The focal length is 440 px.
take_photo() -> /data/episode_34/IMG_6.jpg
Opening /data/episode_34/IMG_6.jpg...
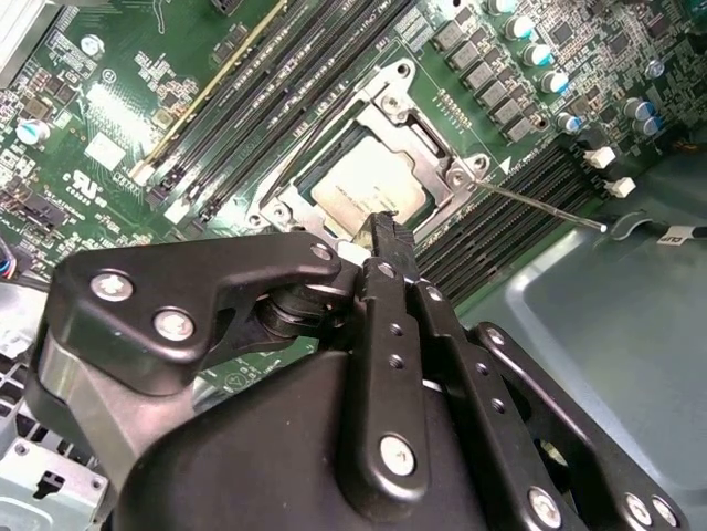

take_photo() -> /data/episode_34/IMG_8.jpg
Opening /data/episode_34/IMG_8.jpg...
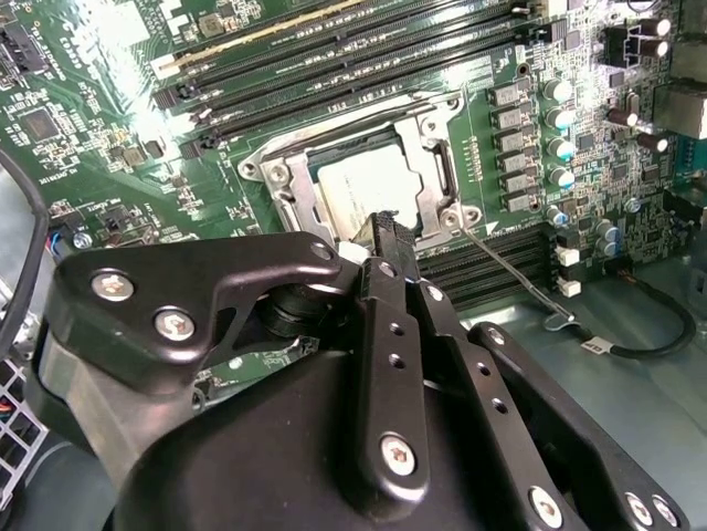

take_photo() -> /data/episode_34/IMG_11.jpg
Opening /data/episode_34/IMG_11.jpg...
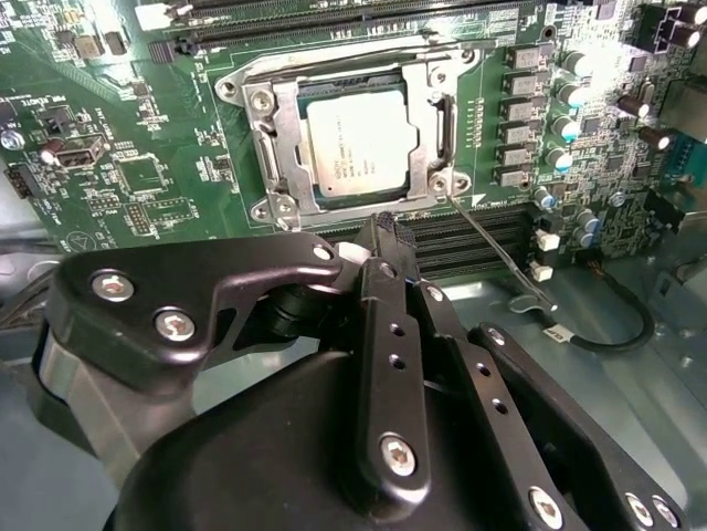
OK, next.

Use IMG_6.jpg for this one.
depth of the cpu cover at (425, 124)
0.187 meters from the camera.
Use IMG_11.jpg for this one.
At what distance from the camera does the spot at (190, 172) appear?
Maybe 0.187 meters.
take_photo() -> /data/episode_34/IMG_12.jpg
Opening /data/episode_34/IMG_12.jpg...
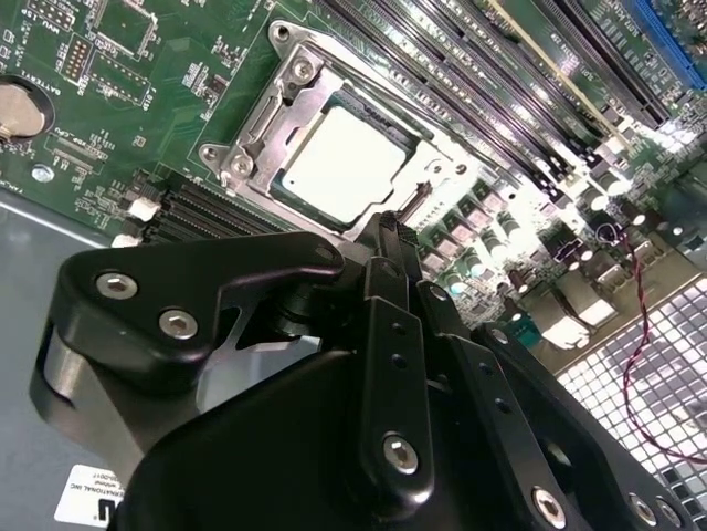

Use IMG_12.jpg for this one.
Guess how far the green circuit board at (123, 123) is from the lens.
0.170 meters or so.
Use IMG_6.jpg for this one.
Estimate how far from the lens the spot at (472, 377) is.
Maybe 0.094 meters.
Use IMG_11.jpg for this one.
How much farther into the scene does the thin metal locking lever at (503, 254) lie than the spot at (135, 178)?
My estimate is 0.039 meters.
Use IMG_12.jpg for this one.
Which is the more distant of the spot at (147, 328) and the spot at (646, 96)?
The spot at (646, 96), by depth.
